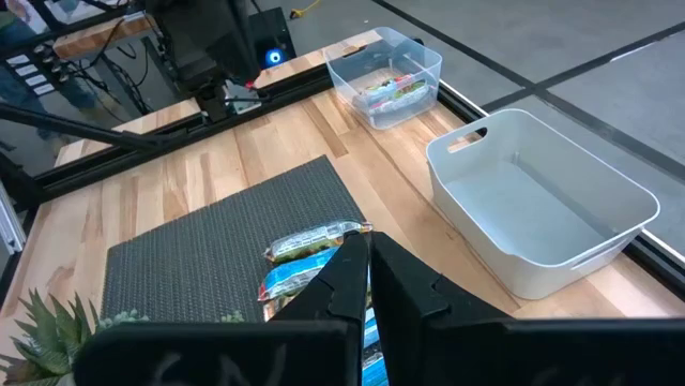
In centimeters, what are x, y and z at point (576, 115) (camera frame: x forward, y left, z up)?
(172.5, -118.4, 36.9)

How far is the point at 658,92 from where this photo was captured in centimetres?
171.1

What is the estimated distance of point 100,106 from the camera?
1.64m

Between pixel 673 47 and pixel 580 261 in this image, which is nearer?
pixel 580 261

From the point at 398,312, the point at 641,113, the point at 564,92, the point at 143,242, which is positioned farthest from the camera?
the point at 564,92

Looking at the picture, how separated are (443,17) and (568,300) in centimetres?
292.8

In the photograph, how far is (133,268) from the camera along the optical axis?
0.48m

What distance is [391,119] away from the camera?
574mm

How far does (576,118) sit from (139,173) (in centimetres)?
190.1

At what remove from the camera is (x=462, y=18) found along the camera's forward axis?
8.867 feet

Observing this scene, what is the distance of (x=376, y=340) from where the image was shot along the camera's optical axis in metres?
0.33

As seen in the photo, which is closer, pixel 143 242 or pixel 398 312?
pixel 398 312

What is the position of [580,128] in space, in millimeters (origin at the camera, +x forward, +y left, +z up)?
(1655, -1157, 293)

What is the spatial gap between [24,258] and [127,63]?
1398mm

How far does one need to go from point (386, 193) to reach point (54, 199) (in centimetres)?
61.1

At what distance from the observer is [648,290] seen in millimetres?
332

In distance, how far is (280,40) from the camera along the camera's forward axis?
76.44 inches
